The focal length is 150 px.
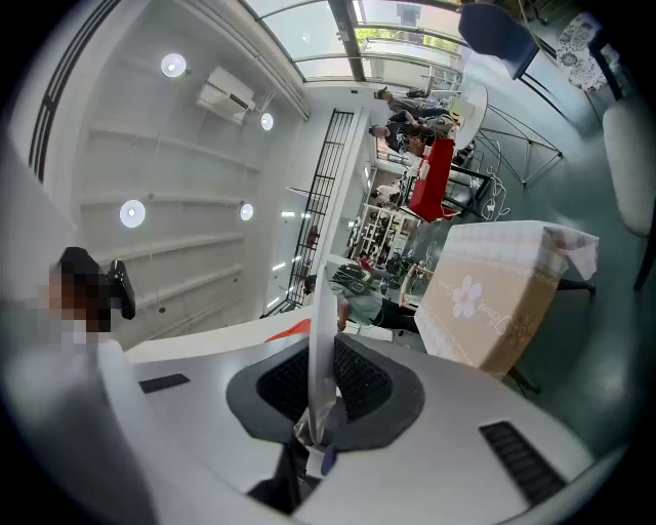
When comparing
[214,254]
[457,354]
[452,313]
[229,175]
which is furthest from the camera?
[214,254]

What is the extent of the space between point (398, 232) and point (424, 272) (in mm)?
3936

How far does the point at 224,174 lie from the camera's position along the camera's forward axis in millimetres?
4204

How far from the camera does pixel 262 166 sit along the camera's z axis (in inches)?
207.42

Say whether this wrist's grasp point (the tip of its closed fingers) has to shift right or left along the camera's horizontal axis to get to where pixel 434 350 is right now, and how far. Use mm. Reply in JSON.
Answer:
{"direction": "right", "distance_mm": 459}

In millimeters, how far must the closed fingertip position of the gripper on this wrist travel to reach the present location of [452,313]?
687

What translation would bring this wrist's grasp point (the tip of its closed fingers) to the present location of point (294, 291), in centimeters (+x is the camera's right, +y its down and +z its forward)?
(-153.2, 137.0, 649.2)

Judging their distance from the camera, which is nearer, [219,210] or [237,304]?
[219,210]

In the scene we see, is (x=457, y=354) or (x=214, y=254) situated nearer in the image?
(x=457, y=354)

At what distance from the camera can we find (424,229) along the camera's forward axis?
3.113 m

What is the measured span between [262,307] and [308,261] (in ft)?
12.295

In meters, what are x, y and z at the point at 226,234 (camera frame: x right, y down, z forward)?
(-3.977, -0.946, 5.277)

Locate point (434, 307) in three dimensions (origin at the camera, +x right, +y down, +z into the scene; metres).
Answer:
(0.535, 0.248, 0.697)

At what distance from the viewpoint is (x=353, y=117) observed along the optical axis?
4.022 m

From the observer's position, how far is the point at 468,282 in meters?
0.490

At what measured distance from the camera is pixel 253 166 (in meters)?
4.916

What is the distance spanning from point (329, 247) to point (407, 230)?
2.608 meters

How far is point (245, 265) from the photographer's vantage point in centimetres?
671.0

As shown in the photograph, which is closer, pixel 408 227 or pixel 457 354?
pixel 457 354

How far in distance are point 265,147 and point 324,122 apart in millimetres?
2337

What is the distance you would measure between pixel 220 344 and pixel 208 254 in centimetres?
406.5

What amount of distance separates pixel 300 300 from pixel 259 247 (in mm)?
2929

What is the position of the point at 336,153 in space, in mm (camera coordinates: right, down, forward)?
(220, -3517, 4598)

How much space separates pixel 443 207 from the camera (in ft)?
4.147

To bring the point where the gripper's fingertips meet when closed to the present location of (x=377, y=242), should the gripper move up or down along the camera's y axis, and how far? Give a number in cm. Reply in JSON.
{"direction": "up", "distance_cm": 58.5}

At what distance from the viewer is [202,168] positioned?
11.336 feet

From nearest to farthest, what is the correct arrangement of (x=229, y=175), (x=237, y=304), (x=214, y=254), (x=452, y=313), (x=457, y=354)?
(x=457, y=354) < (x=452, y=313) < (x=229, y=175) < (x=214, y=254) < (x=237, y=304)
